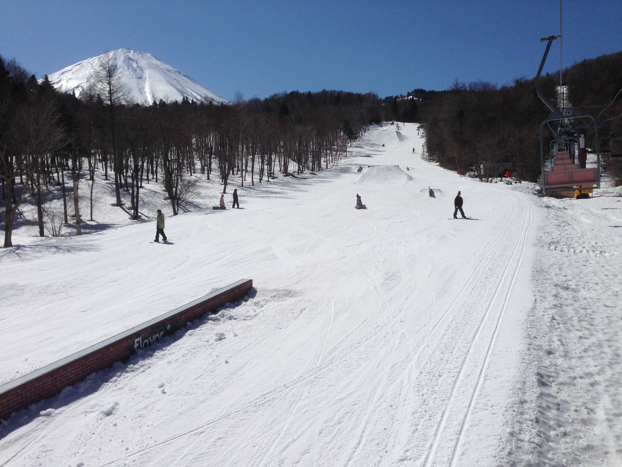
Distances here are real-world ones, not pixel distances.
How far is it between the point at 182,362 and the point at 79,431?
6.90ft

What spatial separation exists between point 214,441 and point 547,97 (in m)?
69.9

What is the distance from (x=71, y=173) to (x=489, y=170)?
54178 millimetres

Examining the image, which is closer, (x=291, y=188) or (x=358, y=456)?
(x=358, y=456)

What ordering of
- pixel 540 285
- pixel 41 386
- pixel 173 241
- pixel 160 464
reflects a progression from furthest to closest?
pixel 173 241
pixel 540 285
pixel 41 386
pixel 160 464

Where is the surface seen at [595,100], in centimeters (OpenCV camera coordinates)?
(2196, -1022, 3008)

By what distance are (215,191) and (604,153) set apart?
38.5 m

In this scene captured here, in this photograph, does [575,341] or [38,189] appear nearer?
[575,341]

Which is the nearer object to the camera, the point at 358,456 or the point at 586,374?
the point at 358,456

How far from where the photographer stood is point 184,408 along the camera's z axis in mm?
5930

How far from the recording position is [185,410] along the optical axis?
588 cm

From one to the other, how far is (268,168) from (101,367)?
2316 inches

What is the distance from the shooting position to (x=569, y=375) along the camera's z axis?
672cm

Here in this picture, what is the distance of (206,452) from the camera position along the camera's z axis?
4988 millimetres

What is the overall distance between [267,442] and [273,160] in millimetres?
61848

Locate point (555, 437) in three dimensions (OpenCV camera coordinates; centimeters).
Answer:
(326, 271, 520)

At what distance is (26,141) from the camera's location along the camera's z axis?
23.0m

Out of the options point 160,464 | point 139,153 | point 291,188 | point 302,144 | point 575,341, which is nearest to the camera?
point 160,464

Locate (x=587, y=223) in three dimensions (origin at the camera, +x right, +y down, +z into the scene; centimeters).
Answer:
(1472, -53, 2077)

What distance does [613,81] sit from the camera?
2912 centimetres

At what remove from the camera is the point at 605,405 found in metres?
5.92

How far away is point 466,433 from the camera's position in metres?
5.20

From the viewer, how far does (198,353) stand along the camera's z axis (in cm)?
772
